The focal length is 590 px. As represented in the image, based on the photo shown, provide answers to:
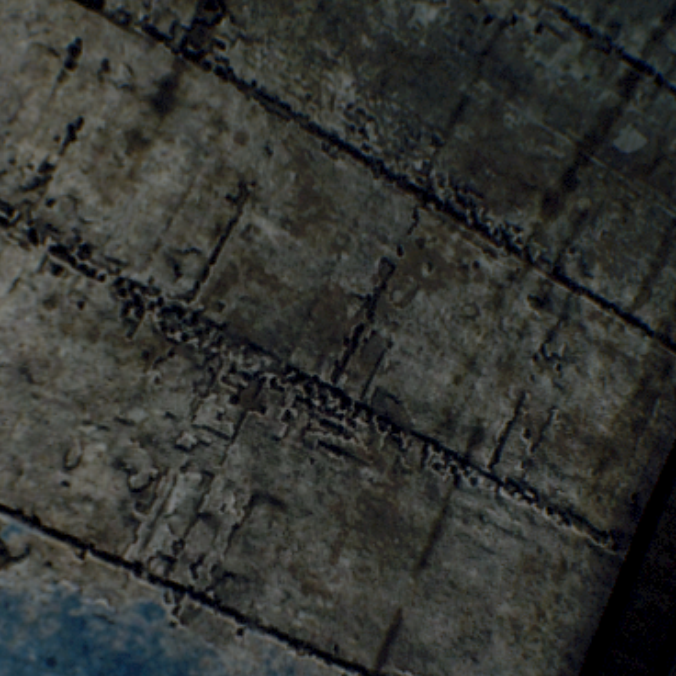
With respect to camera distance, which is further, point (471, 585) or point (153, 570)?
point (471, 585)

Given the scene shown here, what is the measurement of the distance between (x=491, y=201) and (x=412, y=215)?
0.13 meters

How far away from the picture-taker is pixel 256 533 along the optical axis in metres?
0.80

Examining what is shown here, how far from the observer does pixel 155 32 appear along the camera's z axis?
2.89 ft

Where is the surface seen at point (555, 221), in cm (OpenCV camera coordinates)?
(34, -17, 98)

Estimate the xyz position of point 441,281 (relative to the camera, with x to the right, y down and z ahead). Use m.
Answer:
(0.16, -0.08, 0.93)

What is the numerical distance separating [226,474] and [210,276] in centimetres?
28

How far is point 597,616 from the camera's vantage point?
902 mm

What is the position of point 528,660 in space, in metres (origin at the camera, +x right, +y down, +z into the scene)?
(0.29, 0.50, 0.86)

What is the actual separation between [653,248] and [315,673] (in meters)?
0.84

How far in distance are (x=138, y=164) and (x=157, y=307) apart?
0.20 m

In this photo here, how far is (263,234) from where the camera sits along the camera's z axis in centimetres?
88

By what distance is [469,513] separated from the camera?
881 millimetres

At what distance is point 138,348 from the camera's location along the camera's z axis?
81 cm

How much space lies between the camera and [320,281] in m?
0.89

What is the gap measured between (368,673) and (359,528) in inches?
8.3

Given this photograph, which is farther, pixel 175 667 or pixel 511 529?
pixel 511 529

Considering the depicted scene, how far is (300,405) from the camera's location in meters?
0.85

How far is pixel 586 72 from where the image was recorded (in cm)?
97

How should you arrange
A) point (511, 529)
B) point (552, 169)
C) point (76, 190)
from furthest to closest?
1. point (552, 169)
2. point (511, 529)
3. point (76, 190)

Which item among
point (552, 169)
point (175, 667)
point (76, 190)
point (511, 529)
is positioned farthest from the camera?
point (552, 169)

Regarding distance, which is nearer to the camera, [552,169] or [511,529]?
[511,529]

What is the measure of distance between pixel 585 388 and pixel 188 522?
0.65 meters
